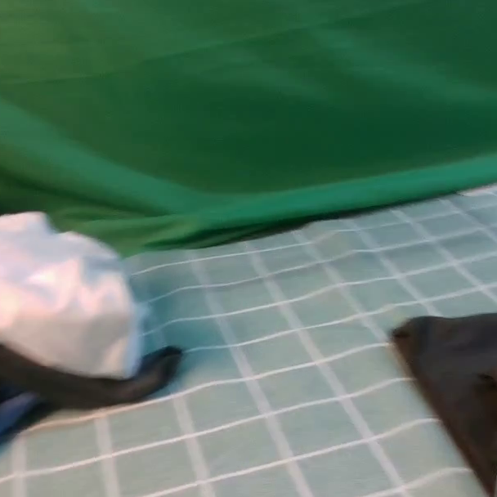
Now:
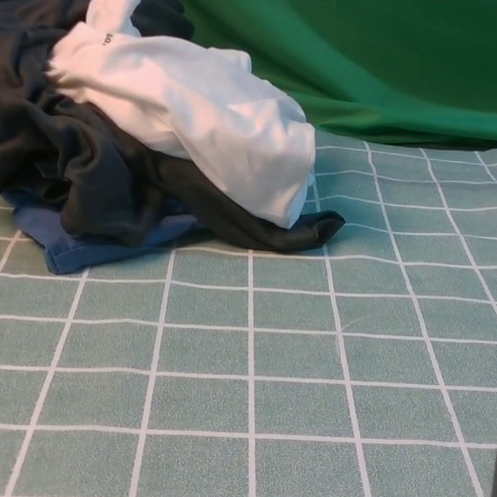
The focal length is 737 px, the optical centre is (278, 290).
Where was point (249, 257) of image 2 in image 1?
[99, 418]
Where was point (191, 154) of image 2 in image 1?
[3, 341]
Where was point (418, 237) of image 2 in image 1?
[258, 344]
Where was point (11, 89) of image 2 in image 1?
out of view
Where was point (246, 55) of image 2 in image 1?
[39, 215]
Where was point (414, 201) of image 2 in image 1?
[247, 304]
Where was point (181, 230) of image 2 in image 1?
[19, 413]
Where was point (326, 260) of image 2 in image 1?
[175, 398]
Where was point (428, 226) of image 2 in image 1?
[266, 327]
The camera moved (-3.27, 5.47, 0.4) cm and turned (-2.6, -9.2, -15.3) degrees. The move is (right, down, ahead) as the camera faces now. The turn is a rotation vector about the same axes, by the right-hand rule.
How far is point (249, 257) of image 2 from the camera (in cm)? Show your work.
Same point in image 1: (99, 418)
Lens distortion: small
With the camera's turn undone = (99, 418) rotated by (2.6, 9.2, 15.3) degrees = (198, 347)
Parallax in y = 347 − 257 = 90 px
Pixels from centre = 347 − 290 = 57 px
Depth = (focal length × move down − pixels from centre × move ahead) ÷ parallax = (737 × 5.47 − 57 × 0.4) ÷ 90 = (4031.39 − 22.8) ÷ 90 = 4008.59 ÷ 90 = 44.5 cm
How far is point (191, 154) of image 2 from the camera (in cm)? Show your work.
Same point in image 1: (3, 341)
Lens distortion: small
With the camera's turn undone = (3, 341) rotated by (2.6, 9.2, 15.3) degrees = (131, 251)
Parallax in y = 251 − 154 = 97 px
Pixels from centre = 251 − 290 = -39 px
Depth = (focal length × move down − pixels from centre × move ahead) ÷ parallax = (737 × 5.47 − (-39) × 0.4) ÷ 97 = (4031.39 − (-15.6)) ÷ 97 = 4046.99 ÷ 97 = 41.7 cm
